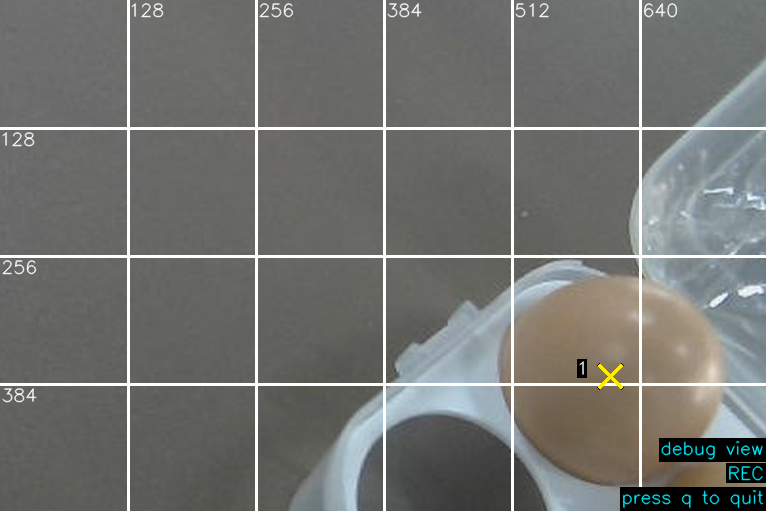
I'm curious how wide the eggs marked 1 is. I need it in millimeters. 41 mm.
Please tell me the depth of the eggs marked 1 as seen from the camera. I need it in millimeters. 167 mm.
